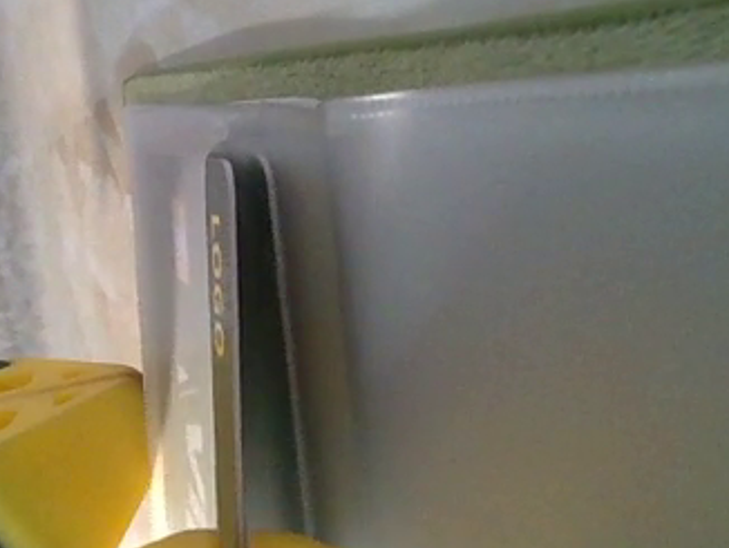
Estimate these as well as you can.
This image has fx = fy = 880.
1. So how far away from us is the spot at column 508, row 12 in this picture? Tell me briefly.
About 7.7 centimeters from the camera.
2. Say the depth of the spot at column 1, row 392. Tell me briefly.
Estimated at 15.9 centimeters.
3. Is the spot at column 50, row 191 out past 9 centimeters from the camera?
yep
4. Of the two, the spot at column 83, row 343 and the spot at column 323, row 126, which one is farther back? Tell me briefly.
That would be the spot at column 83, row 343.
5. what depth is the spot at column 401, row 57 at
Tell me briefly.
I'd estimate 8.6 centimeters.
6. Give me the depth of the spot at column 327, row 376. Tell me briefly.
It's 9.4 centimeters away.
